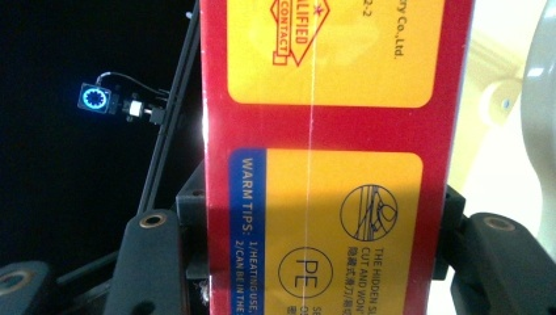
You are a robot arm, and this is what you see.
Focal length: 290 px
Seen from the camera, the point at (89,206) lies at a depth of 84.1 centimetres.
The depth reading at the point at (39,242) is 79.8 centimetres.
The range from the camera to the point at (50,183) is 78.4 centimetres.
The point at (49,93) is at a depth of 74.4 centimetres.
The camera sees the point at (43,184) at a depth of 77.9 centimetres.
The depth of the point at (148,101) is 85.2 centimetres.
